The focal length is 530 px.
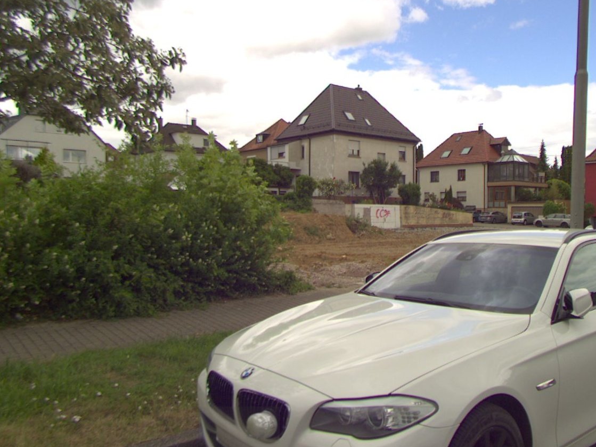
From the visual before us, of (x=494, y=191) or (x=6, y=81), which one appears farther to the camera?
(x=494, y=191)

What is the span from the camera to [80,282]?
702 cm

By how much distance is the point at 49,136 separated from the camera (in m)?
54.7

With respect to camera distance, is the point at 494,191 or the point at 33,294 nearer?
the point at 33,294

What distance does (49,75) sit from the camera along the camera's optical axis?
3836 millimetres

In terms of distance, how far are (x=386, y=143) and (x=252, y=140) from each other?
20.0 m

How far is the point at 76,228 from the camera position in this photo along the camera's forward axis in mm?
6954

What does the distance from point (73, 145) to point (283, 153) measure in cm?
2227

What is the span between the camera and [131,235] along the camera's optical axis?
313 inches

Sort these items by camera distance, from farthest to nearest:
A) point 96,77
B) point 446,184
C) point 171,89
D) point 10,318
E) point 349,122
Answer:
point 446,184
point 349,122
point 10,318
point 171,89
point 96,77

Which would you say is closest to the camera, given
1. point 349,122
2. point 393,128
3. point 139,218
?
point 139,218

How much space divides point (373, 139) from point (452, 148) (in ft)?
89.3

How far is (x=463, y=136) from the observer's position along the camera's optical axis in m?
73.5

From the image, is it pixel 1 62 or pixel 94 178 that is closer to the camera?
pixel 1 62

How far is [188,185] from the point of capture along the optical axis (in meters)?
8.56

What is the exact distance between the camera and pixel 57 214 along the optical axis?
7153 millimetres

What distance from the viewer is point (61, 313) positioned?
7.13 metres

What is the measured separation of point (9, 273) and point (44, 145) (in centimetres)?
5282

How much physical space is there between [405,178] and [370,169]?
8.00 meters

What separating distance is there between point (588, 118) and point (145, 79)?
34.3ft

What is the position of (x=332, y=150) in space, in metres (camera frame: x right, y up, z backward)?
(3.15, 6.28, -47.12)

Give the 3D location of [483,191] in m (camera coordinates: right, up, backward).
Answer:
(24.28, 4.08, -67.36)

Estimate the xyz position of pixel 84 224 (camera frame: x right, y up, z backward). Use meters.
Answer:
(-2.86, 0.00, -7.34)
